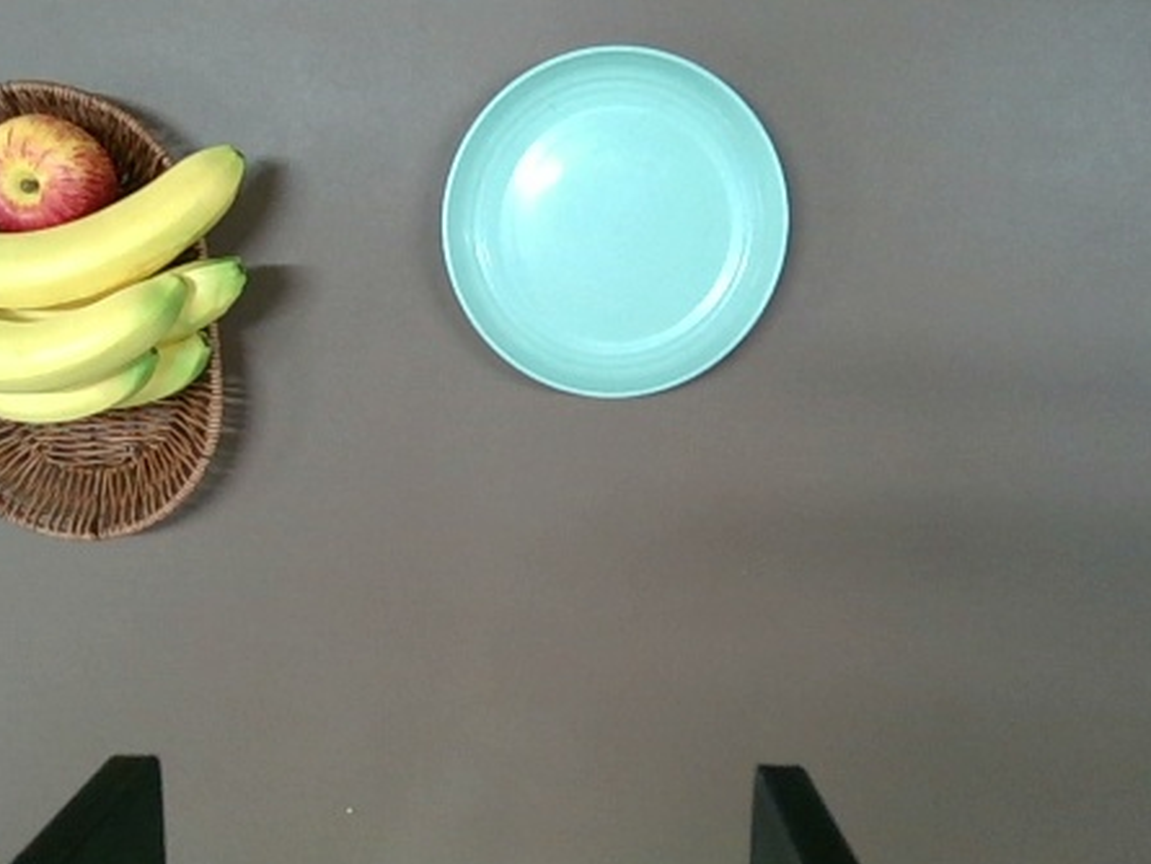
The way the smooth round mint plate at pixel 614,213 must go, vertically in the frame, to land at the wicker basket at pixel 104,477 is down.
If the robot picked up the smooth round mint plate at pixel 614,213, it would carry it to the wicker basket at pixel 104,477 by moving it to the left in the frame.
